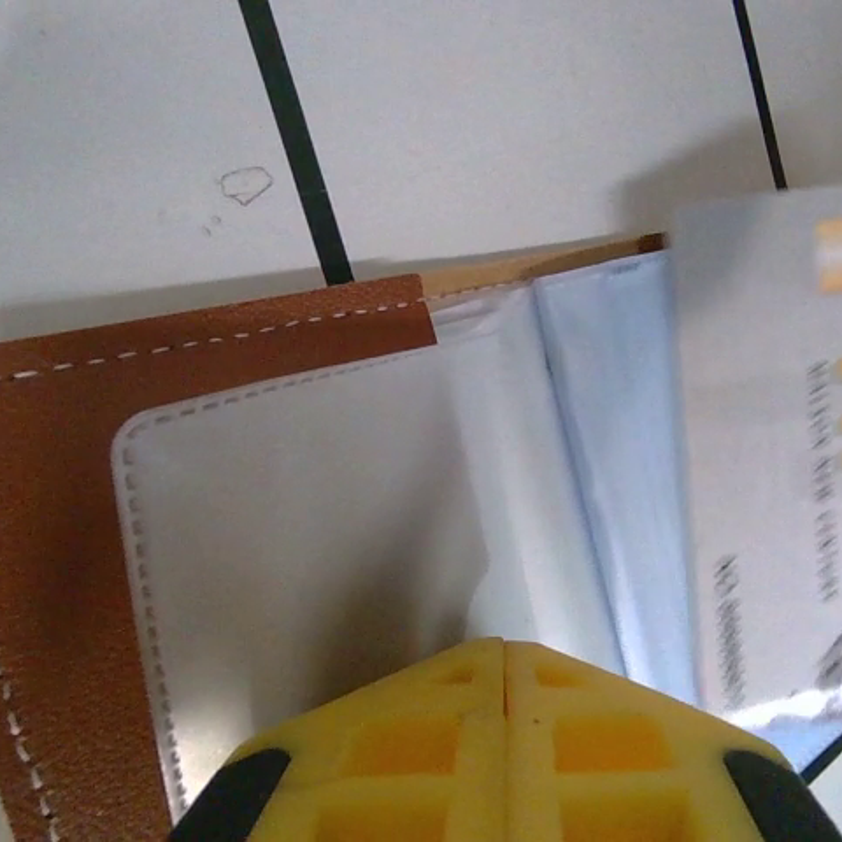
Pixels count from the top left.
Compute the displacement from the fingertips to the card holder @ (34,527) in the end-effector frame. Give it in inches.
left: 1.9 inches, then up: 1.2 inches, then back: 0.4 inches

